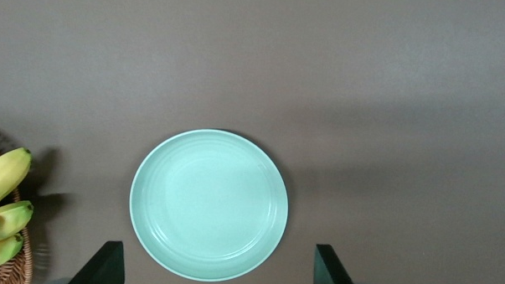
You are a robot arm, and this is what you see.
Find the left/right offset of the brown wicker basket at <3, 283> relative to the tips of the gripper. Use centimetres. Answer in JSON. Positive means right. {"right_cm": -31.4}
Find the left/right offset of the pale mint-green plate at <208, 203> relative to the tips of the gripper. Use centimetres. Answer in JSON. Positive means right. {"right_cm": -3.2}
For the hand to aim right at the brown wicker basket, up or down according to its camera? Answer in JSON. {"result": "down"}
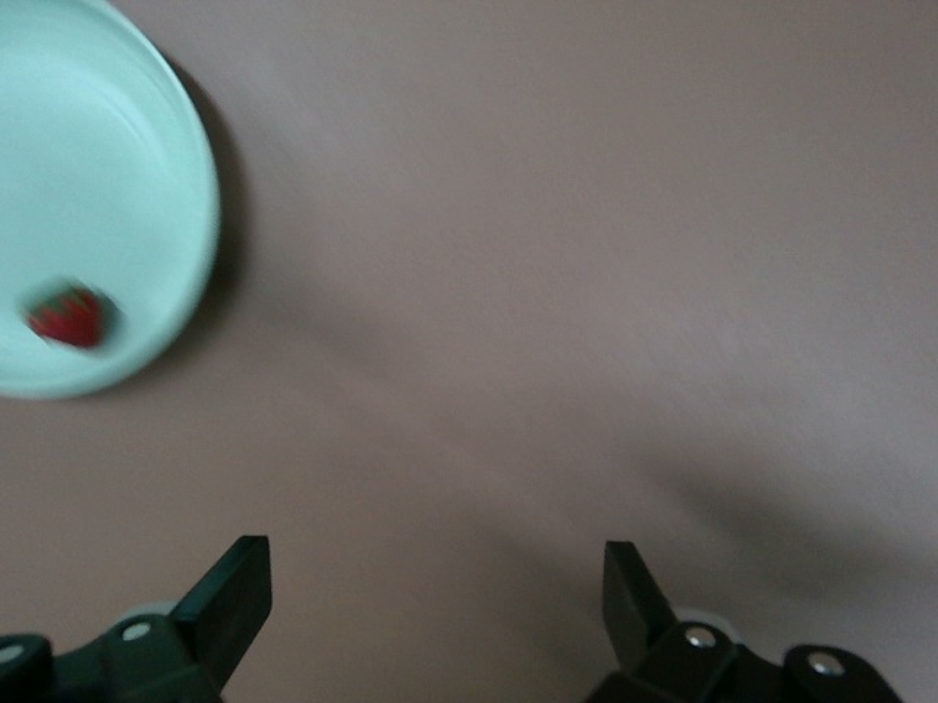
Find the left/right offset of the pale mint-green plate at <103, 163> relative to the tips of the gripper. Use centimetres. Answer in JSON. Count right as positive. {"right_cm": -17.9}
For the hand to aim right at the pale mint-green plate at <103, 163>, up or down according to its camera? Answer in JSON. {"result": "up"}
